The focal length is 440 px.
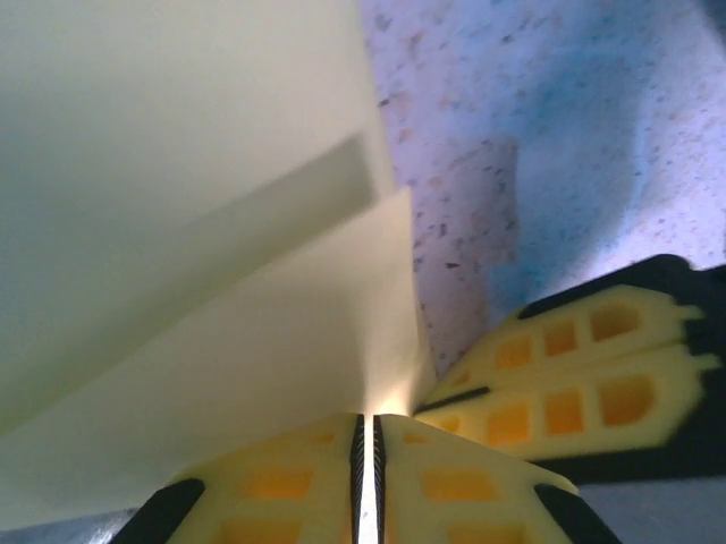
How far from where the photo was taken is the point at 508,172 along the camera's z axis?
0.339 feet

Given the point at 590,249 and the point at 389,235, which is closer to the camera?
the point at 389,235

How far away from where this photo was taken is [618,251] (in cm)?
15.5

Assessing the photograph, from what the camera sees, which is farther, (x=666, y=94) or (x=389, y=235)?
(x=666, y=94)

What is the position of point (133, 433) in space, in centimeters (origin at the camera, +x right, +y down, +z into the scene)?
(-3.7, 2.6, 7.0)

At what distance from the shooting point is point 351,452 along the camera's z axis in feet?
0.235

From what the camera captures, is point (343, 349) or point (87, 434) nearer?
point (87, 434)

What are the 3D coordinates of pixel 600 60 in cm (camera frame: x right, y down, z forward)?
(6.0, -5.3, 11.0)

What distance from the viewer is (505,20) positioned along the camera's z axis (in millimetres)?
86

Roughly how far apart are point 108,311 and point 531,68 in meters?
0.094

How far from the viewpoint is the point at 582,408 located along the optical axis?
0.272 feet

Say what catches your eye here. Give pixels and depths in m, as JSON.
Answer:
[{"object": "speckled table", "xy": [545, 113], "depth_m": 0.104}, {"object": "yellow sheet", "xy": [204, 227], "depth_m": 0.065}]

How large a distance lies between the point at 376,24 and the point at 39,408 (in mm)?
76

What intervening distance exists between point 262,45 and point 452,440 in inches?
2.68

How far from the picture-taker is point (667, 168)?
0.156m

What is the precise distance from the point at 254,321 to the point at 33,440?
1.37 inches

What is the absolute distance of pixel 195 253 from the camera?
6.6 cm

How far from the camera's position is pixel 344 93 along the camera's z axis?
0.071 m
